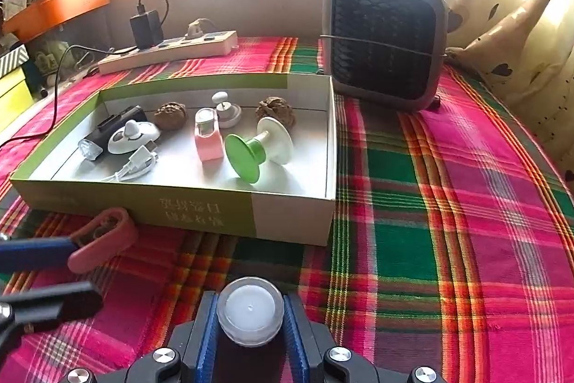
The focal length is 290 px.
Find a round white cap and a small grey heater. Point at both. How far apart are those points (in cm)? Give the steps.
Round white cap: pixel (250, 311), depth ≈ 11.1 cm
Small grey heater: pixel (385, 41), depth ≈ 18.9 cm
Offset across the image ≈ 22.8 cm
Depth offset = 18.9 - 11.1 = 7.8 cm
Straight-line distance = √(offset across the image² + depth offset²) = √(22.8² + 7.8²) = 24.1 cm
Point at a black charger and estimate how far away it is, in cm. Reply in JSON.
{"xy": [146, 30], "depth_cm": 38.1}
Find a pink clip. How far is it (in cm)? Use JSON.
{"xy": [105, 237], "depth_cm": 14.3}
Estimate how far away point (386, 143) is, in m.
0.202
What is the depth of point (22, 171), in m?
0.182
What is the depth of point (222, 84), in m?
0.232
